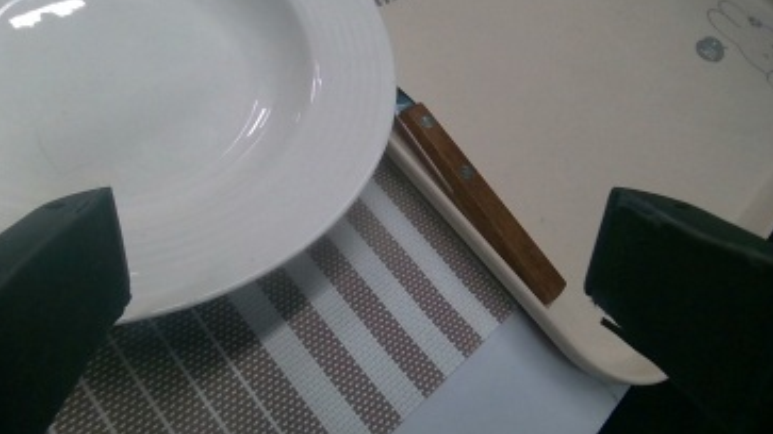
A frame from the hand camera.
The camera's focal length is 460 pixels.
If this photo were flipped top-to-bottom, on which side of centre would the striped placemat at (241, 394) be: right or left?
left
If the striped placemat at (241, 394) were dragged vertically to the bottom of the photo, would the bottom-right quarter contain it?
no
